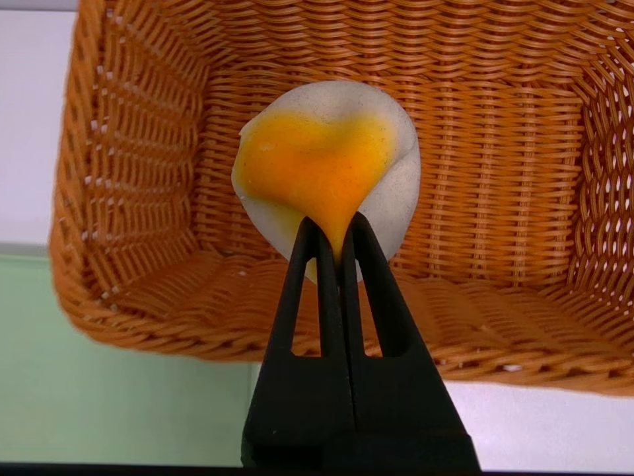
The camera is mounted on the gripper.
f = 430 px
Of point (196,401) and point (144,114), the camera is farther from point (196,401).
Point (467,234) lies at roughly 255 mm from the camera.
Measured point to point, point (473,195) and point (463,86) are 66 mm apart.
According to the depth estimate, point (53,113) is 278 mm from the camera.
